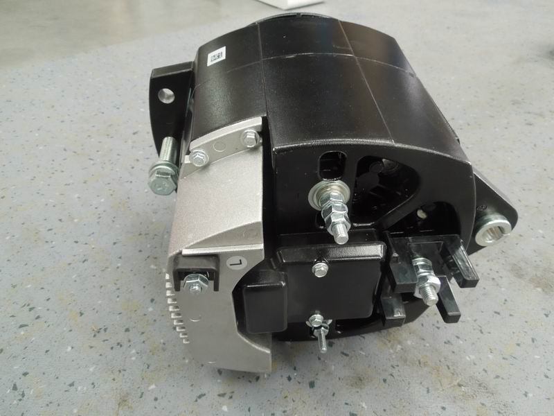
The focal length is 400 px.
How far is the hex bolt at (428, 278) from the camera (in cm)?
25.4
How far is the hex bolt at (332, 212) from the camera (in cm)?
23.4
